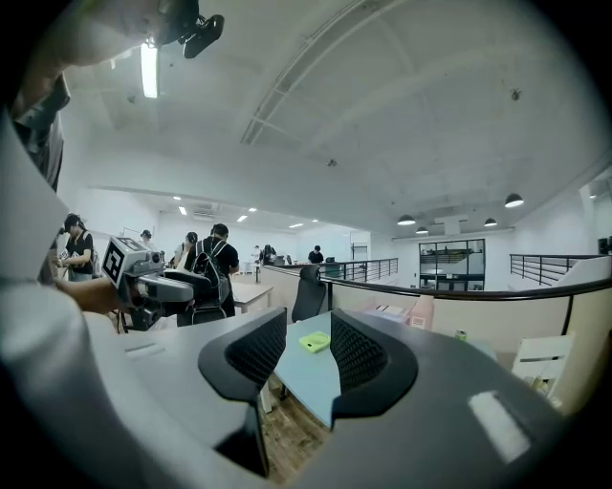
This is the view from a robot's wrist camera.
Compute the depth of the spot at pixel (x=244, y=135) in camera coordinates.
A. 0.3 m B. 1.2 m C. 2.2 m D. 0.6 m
C
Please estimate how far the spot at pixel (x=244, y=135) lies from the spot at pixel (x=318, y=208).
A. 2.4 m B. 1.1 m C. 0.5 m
A
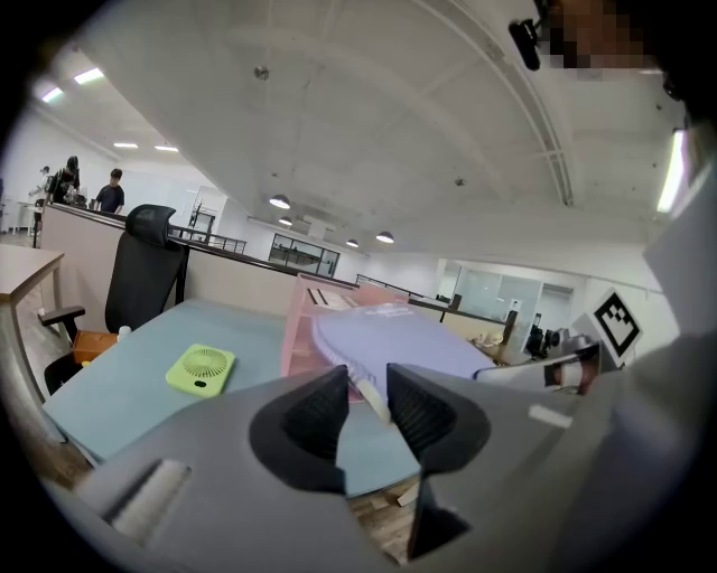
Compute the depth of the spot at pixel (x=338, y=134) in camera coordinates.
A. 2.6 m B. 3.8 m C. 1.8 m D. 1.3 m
A
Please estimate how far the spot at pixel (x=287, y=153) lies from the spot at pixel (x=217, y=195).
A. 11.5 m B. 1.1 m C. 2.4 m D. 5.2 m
C
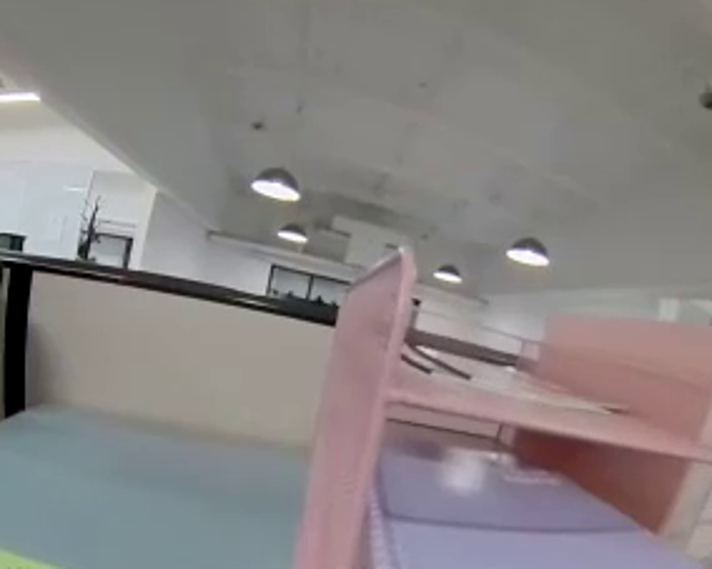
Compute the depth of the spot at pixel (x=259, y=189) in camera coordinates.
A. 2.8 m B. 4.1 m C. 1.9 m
B
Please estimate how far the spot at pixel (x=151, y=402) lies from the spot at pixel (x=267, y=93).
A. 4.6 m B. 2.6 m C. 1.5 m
A
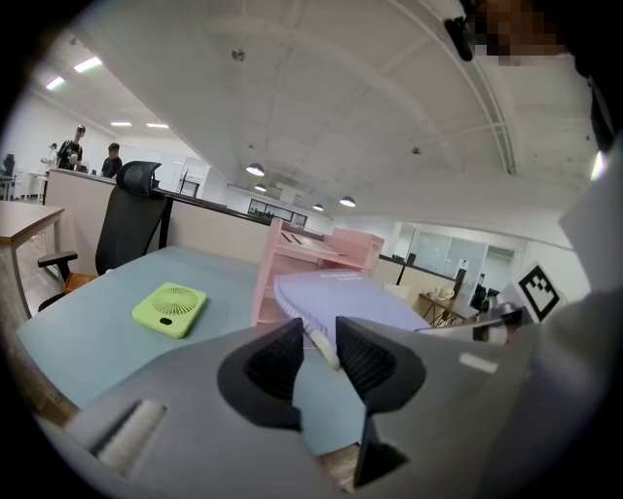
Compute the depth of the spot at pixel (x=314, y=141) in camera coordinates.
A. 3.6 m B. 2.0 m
A
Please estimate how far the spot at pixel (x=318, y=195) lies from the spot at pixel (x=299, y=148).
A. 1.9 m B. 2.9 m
B
